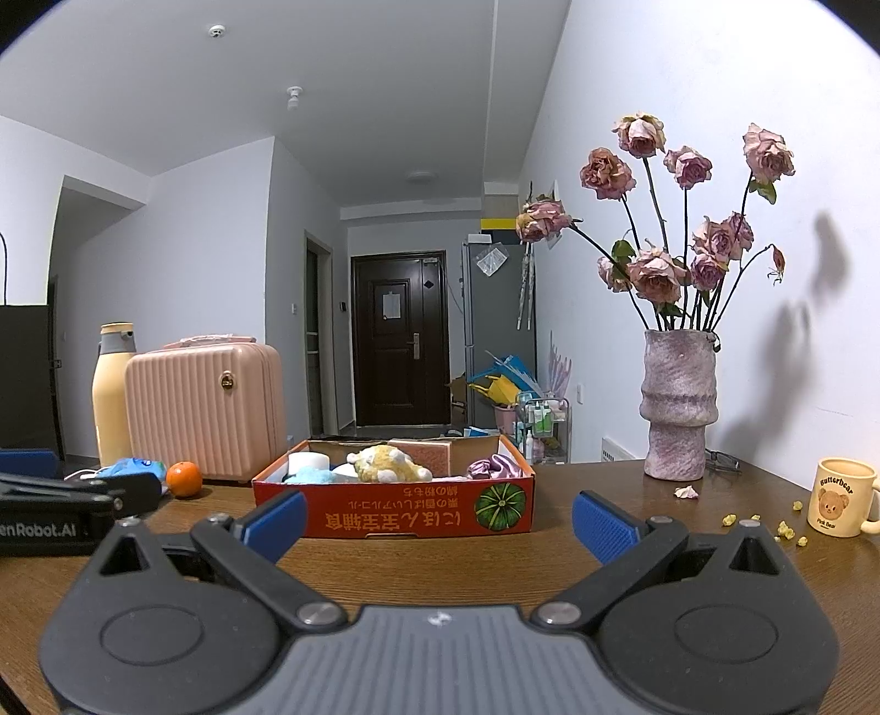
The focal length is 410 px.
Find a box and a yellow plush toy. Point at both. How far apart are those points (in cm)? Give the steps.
Box: at (441, 507), depth ≈ 44.6 cm
Yellow plush toy: at (383, 462), depth ≈ 44.5 cm
Offset across the image ≈ 8.1 cm
Depth offset = 44.6 - 44.5 = 0.1 cm
Total distance = sqrt(offset across the image^2 + depth offset^2) = sqrt(8.1^2 + 0.1^2) = 8.1 cm
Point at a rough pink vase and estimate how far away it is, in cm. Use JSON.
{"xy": [680, 393], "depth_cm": 54.8}
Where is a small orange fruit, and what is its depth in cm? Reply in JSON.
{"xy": [181, 477], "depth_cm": 54.7}
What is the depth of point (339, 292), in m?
4.55
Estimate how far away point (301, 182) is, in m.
3.25
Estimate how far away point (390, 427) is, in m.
5.07
